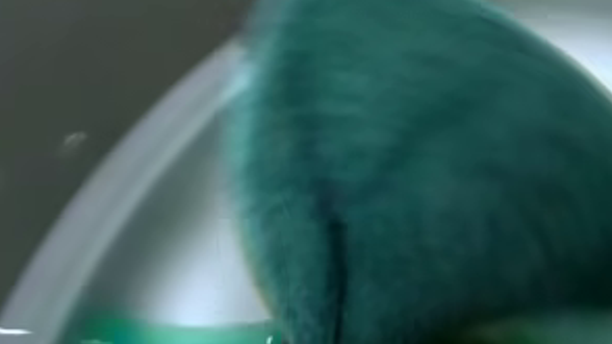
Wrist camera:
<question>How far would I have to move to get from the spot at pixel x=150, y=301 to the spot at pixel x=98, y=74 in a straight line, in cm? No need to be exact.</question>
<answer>~4 centimeters</answer>
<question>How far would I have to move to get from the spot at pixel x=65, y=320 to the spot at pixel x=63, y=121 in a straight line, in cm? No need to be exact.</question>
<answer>~3 centimeters</answer>
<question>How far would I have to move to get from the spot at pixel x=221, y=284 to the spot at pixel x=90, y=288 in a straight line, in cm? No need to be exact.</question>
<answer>~2 centimeters</answer>
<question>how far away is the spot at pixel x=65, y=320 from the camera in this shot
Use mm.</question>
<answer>~101 millimeters</answer>
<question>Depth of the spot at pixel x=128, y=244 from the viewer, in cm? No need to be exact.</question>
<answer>~10 centimeters</answer>
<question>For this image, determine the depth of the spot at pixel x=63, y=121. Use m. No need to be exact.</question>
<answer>~0.10 meters</answer>
